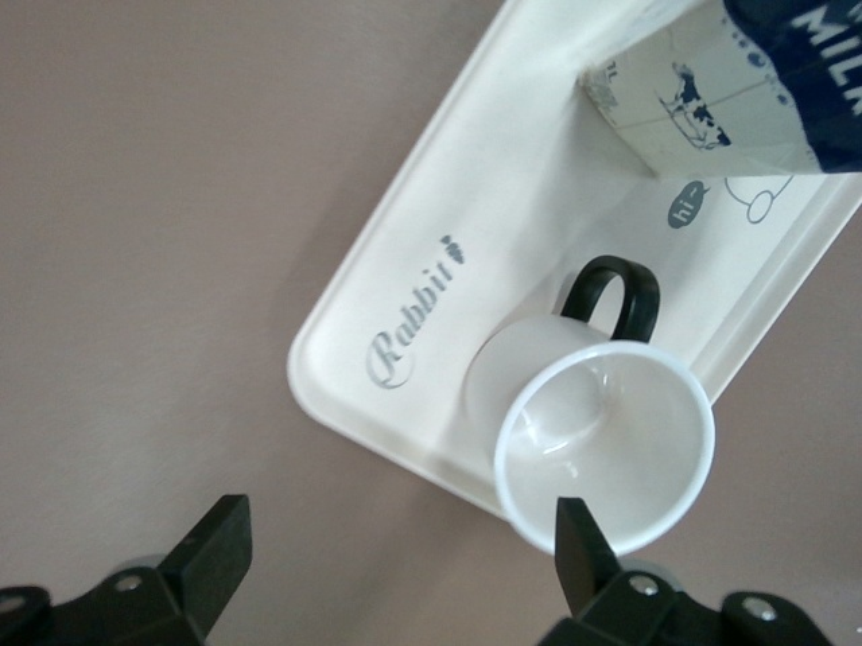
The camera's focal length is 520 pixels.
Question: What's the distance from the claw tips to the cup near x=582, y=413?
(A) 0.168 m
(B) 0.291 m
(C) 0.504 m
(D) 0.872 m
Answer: A

